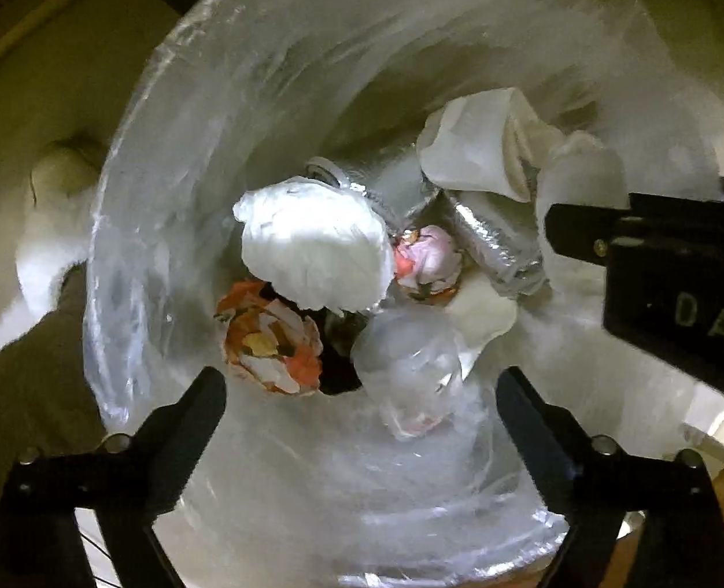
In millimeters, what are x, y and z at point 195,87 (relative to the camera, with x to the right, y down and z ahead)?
(-49, -60, 83)

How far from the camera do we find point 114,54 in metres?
0.193

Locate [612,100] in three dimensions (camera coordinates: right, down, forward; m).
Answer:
(0.108, -0.080, 0.107)

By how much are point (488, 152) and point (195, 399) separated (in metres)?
0.157

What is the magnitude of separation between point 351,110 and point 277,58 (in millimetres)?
67

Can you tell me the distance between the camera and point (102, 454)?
63 mm

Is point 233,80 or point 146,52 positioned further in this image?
point 146,52

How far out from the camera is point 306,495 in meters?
0.148

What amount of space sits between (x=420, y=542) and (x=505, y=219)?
17.9cm

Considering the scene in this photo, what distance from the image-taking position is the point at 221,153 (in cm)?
11.6

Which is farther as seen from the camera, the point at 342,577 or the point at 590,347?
the point at 590,347

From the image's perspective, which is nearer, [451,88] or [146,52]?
[451,88]

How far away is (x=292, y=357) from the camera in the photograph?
163mm

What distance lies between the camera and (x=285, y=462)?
0.160 meters

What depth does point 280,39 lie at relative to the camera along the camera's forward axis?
92 mm

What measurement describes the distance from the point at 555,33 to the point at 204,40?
12.5 centimetres

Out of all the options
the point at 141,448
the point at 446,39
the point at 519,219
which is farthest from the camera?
the point at 519,219

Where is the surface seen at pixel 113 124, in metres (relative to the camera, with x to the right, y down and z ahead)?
(-0.202, -0.134, 0.212)

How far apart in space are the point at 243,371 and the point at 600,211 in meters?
0.165

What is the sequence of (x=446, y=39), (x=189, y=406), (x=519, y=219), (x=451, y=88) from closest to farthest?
(x=189, y=406) < (x=446, y=39) < (x=451, y=88) < (x=519, y=219)

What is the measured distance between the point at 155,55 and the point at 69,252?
15.8 centimetres

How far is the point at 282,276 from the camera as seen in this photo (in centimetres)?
16.8

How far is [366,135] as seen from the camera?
184 mm
